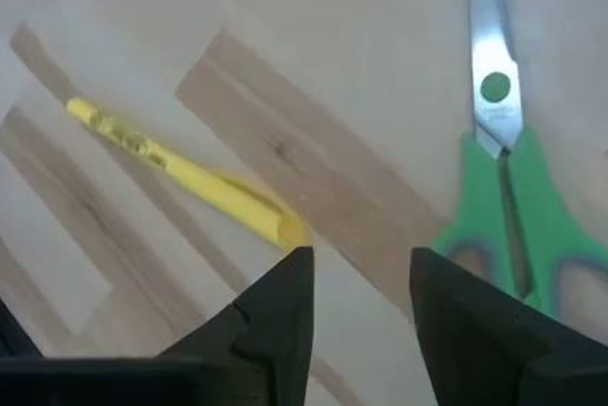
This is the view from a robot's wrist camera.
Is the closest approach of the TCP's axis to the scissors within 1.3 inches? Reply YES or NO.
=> NO
